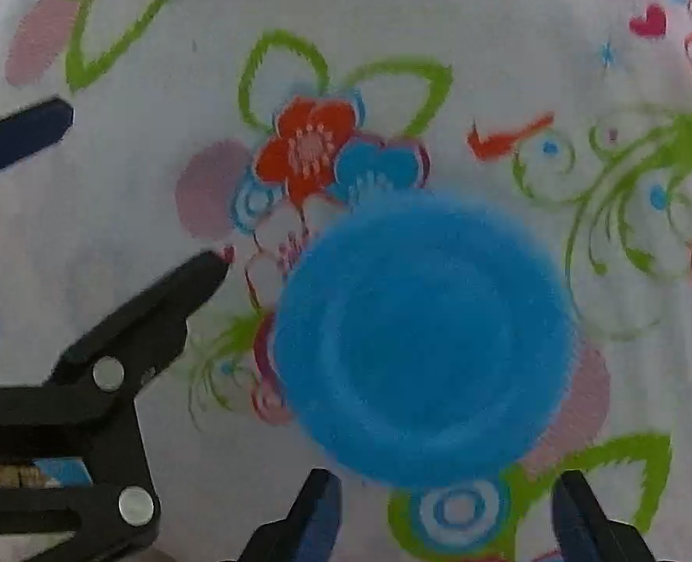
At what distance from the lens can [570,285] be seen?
14.9cm

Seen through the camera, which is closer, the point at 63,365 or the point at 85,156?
the point at 63,365

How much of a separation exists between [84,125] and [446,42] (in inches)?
6.16

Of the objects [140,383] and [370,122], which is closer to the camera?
[140,383]

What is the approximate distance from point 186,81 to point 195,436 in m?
0.14

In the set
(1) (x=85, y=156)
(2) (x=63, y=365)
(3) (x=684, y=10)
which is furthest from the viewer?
(1) (x=85, y=156)

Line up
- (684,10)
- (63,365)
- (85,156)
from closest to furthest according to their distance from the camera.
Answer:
(63,365) < (684,10) < (85,156)

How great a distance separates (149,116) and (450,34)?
0.12 meters

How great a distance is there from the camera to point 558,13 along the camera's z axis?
0.14m

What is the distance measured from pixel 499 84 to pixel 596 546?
144 millimetres

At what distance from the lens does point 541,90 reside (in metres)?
0.15

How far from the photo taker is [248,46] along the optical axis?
6.65 inches

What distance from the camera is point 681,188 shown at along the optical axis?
0.14 meters

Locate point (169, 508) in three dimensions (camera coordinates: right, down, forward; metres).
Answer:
(-0.084, 0.097, 0.188)

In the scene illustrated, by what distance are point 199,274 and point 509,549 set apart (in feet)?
0.50

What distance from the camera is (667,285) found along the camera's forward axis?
0.14 meters

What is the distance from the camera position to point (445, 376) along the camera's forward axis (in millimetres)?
135

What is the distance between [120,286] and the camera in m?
0.18

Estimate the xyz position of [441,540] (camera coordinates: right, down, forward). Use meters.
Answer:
(0.034, 0.100, 0.163)

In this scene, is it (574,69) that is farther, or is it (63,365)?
(574,69)

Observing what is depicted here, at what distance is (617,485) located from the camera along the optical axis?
0.15 m

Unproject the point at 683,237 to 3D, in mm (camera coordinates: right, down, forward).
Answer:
(117, -20, 139)

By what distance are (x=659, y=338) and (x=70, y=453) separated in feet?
0.59
